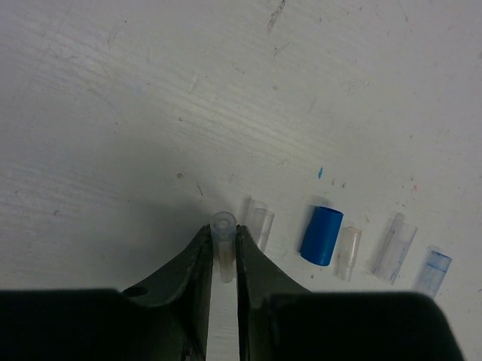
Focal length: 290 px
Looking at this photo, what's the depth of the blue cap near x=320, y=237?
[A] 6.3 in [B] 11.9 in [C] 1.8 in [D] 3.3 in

A

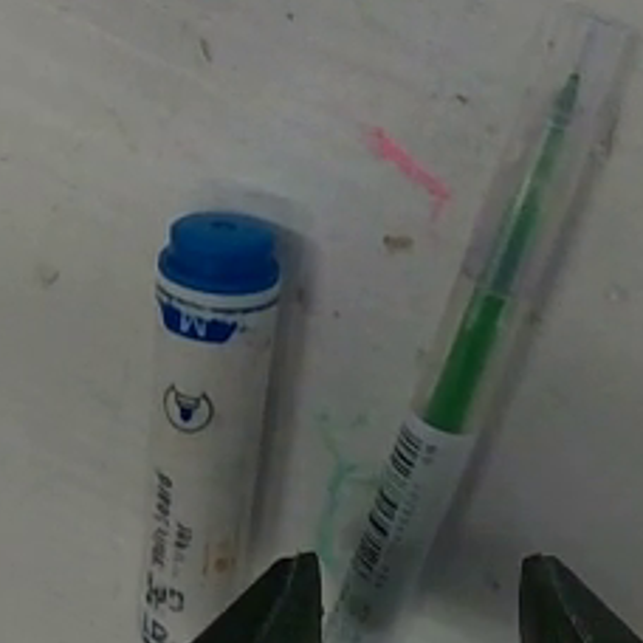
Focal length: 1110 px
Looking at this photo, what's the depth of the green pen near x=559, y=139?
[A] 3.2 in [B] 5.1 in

B

